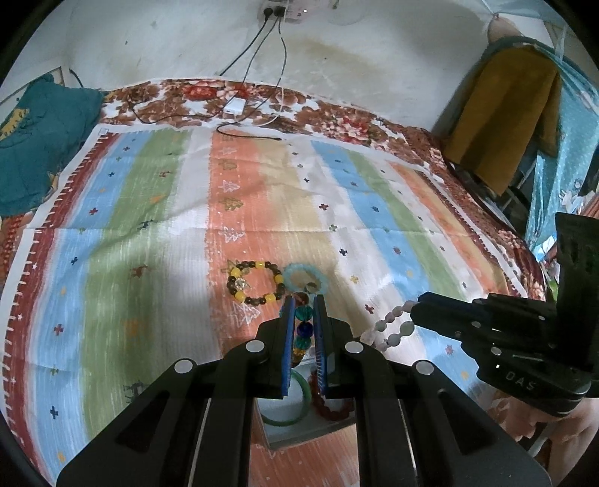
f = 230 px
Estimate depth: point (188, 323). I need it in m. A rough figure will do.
0.24

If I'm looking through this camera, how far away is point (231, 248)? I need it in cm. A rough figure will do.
34

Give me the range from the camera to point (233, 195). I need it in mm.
417

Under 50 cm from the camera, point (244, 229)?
yep

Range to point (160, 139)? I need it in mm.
472

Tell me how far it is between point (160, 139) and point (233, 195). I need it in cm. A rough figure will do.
31

